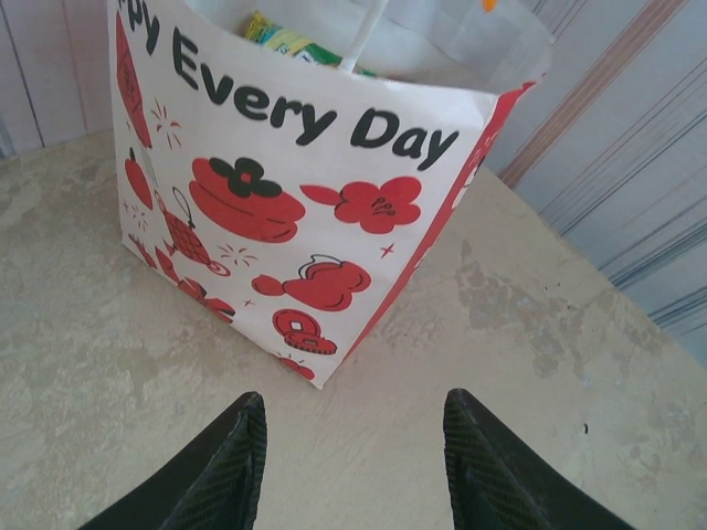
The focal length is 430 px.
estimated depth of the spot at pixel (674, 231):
55.5 cm
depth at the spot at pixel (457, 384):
40.1 cm
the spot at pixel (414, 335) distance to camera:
41.5 cm
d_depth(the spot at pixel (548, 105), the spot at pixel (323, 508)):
28.3 cm
